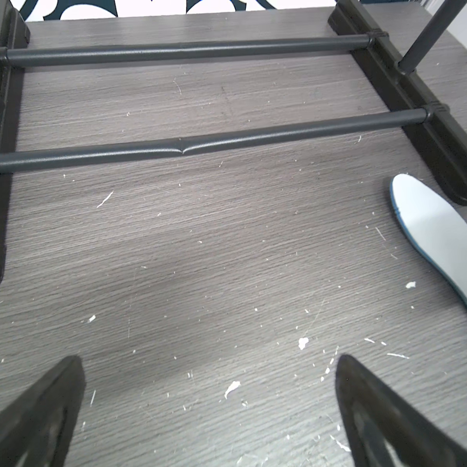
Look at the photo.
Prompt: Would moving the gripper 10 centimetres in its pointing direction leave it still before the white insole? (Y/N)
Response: Y.

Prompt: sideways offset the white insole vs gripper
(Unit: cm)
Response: Around 26.0 centimetres right.

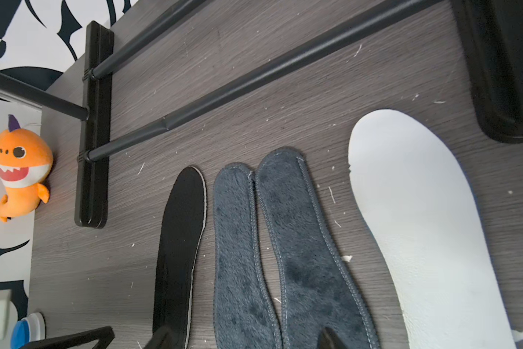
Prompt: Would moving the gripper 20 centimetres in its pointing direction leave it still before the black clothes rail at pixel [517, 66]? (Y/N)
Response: N.

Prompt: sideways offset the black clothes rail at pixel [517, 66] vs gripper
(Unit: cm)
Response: Around 16.1 centimetres right.

